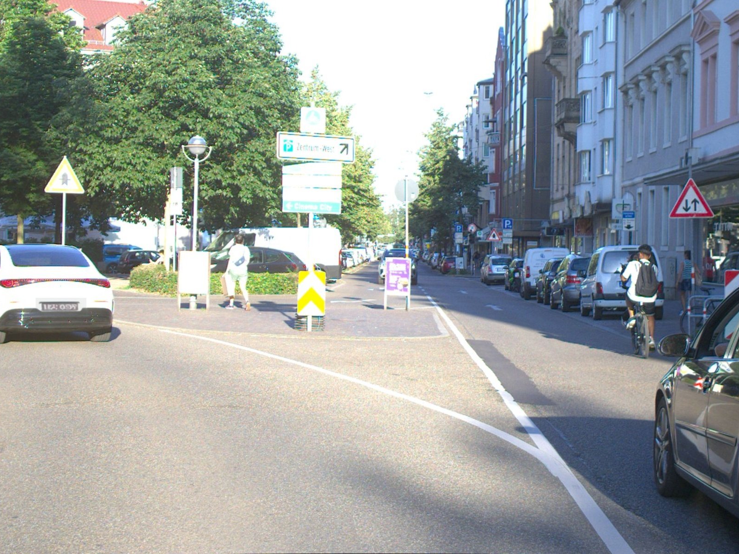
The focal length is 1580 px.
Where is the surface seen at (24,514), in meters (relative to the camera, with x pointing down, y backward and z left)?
(1.37, -9.16, 2.00)

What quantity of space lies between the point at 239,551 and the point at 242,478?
2430 mm

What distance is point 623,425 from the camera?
46.7 ft

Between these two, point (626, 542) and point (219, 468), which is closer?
point (626, 542)

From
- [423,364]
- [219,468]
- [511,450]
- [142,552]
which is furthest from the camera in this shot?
[423,364]

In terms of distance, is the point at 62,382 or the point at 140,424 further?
the point at 62,382

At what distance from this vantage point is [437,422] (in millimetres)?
14083

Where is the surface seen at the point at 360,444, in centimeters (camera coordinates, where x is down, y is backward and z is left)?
(130, -1235, 7)

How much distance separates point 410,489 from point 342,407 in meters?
5.13

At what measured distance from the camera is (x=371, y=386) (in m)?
17.5

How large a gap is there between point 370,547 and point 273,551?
1.70 feet

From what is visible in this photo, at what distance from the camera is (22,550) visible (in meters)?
8.05

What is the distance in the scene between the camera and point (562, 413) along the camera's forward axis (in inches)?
600

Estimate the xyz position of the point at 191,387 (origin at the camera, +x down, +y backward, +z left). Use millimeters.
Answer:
(1189, -17157, 1931)

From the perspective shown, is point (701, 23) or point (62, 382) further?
point (701, 23)

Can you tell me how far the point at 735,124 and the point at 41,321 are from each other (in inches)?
1090

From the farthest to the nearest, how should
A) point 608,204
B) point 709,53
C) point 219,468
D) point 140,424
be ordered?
point 608,204
point 709,53
point 140,424
point 219,468

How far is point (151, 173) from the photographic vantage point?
48.7 m

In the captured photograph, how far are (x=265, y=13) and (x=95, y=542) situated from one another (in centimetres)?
5282

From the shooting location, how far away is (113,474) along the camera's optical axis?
35.4 feet

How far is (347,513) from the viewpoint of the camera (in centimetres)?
925

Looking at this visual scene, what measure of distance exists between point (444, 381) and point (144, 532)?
32.7 feet

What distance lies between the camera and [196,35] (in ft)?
165
